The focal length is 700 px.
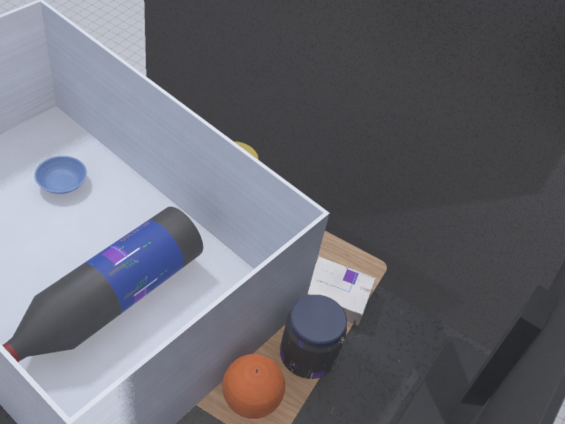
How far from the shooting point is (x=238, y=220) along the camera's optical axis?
1.044 m

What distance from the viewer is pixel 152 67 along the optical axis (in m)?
1.643

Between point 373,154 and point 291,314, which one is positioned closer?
point 291,314

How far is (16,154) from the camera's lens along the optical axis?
118.2cm

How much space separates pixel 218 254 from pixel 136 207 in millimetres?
162

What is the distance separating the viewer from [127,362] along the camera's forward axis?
3.147 feet

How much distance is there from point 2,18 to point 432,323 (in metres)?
0.806

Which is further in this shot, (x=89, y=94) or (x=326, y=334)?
(x=89, y=94)

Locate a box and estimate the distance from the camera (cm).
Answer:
(342, 287), 105.2 cm

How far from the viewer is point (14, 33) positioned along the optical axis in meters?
1.106

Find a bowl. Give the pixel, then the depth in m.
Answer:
(60,174), 1.160 m

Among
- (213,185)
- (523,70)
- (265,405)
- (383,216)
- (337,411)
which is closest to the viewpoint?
(265,405)

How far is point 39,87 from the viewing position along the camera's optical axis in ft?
3.979

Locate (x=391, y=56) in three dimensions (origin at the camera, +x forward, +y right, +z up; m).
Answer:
(1.256, 0.195, 0.278)

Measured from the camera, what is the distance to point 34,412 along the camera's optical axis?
759 mm

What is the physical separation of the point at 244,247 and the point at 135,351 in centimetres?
22.5

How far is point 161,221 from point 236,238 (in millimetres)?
123

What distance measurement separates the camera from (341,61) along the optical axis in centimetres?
132.5

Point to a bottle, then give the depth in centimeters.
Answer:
(106, 285), 93.9 centimeters

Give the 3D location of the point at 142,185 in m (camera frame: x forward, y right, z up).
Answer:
(1.171, -0.234, 0.044)

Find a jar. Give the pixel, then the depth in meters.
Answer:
[313, 336], 0.911 meters
